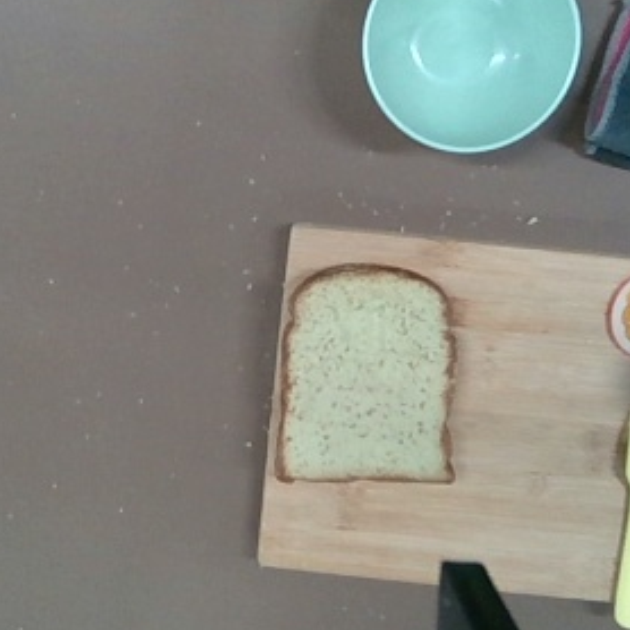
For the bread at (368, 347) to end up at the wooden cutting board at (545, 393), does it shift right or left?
Right.
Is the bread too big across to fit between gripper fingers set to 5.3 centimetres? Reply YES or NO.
YES.
